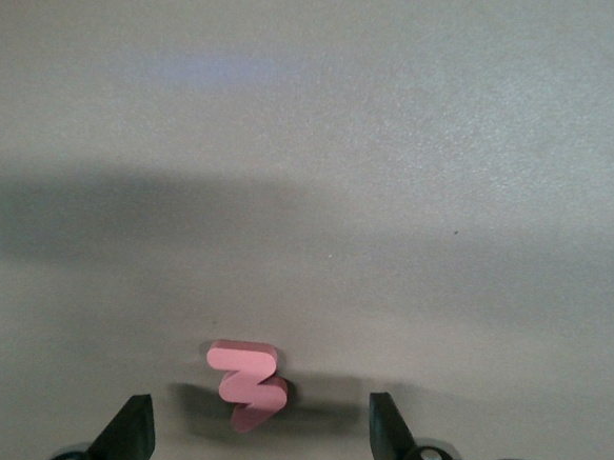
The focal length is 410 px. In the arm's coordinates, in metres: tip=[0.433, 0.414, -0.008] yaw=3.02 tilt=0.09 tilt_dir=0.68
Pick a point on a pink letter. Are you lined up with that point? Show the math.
Pink letter: pixel (250, 362)
Where the gripper would land: (261, 402)
Offset right in the picture ≈ -0.003 m
Offset up in the picture ≈ 0.022 m
Picture right, in the arm's axes = (cos(yaw), sin(yaw)) = (cos(3.02), sin(3.02)) = (-0.993, 0.121)
Picture up, in the arm's axes = (-sin(yaw), cos(yaw)) = (-0.121, -0.993)
Move = offset right × picture right + offset up × picture up = -0.003 × (-0.993, 0.121) + 0.022 × (-0.121, -0.993) = (0.000, -0.022) m
New position = tip + move = (0.433, 0.414) + (0.000, -0.022) = (0.433, 0.392) m
Length of the move = √(0.000² + (-0.022)²) = 0.022 m
Lined up (within 0.02 m)? 0.022 ≥ 0.02, so no
